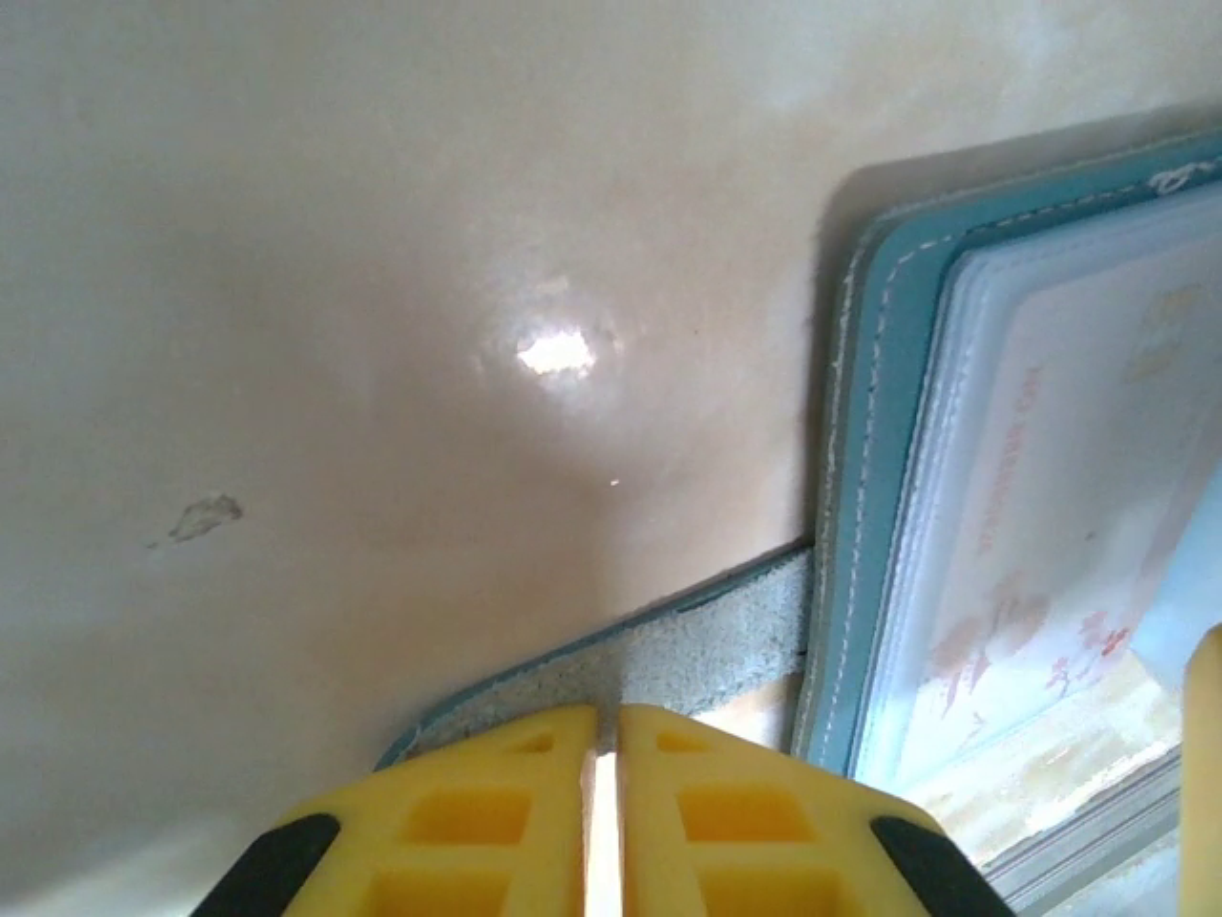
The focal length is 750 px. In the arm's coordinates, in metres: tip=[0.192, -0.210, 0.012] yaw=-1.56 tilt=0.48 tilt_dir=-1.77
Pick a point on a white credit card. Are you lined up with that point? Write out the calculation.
White credit card: pixel (1066, 453)
Where the gripper would land: (597, 727)
Error right in the image ~ 0.059 m
Error up in the image ~ 0.031 m
Image right, in the arm's axes = (cos(yaw), sin(yaw)) = (cos(-1.56), sin(-1.56)) = (0.011, -1.000)
Image up, in the arm's axes = (-sin(yaw), cos(yaw)) = (1.000, 0.011)
Move = error right * image right + error up * image up = 0.059 * (0.011, -1.000) + 0.031 * (1.000, 0.011) = (0.032, -0.059) m
New position = tip + move = (0.192, -0.210) + (0.032, -0.059) = (0.224, -0.269) m
Distance to move = sqrt(0.032**2 + (-0.059)**2) = 0.067 m
Lined up (within 0.02 m)? 0.067 >= 0.02, so no
